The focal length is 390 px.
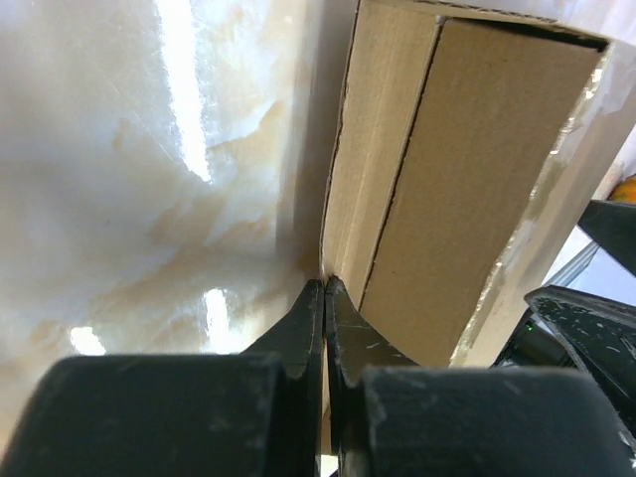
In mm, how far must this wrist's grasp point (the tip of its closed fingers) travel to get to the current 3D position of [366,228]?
28

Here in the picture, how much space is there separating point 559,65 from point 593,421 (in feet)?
0.317

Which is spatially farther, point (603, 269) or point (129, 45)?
point (603, 269)

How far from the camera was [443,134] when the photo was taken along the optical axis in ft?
0.397

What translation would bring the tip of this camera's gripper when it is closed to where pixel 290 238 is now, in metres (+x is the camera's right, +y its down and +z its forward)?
(-0.012, -0.019, -0.013)

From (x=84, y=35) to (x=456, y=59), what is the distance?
9.2 cm

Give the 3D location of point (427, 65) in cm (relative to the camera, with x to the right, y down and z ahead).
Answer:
(3.1, -5.2, 11.5)

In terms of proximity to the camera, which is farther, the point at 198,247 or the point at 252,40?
the point at 198,247

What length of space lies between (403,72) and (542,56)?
37 mm

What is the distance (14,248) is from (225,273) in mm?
56

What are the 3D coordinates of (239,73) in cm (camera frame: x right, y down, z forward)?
(-2.0, -4.0, 9.3)

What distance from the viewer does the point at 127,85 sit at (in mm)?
79

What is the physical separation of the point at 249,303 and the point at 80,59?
9.1 cm

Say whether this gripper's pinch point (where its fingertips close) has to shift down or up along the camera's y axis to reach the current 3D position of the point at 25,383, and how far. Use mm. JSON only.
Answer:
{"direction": "down", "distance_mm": 17}

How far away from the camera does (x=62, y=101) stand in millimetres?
73

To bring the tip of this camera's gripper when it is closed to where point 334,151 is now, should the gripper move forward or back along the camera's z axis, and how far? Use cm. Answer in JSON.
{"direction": "back", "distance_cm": 2.3}

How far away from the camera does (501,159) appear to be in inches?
4.51

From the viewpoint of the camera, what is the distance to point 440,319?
0.148 meters

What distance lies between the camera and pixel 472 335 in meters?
0.152

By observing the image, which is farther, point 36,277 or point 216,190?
point 216,190

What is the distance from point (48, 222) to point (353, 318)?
0.074 m

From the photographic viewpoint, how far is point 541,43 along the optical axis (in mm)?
99

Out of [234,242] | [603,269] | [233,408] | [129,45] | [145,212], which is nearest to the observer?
[233,408]

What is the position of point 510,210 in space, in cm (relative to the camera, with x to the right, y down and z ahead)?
(5.7, -0.9, 11.9)

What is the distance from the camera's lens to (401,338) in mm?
162

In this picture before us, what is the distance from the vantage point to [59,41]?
6.8cm

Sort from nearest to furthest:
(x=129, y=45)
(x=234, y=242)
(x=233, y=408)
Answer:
(x=233, y=408) → (x=129, y=45) → (x=234, y=242)
